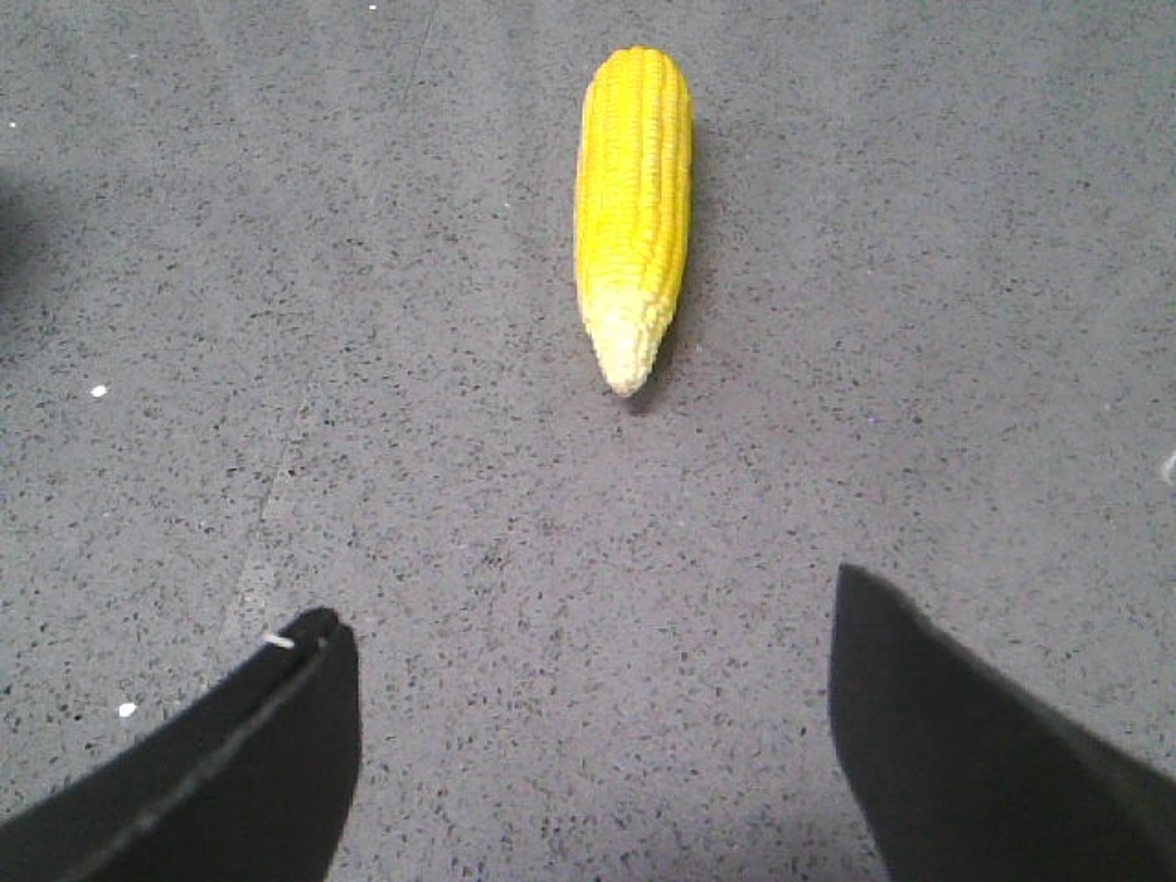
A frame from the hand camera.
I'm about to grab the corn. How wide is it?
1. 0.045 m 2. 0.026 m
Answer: 1
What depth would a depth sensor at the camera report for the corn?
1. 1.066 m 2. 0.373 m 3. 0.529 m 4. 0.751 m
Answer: 2
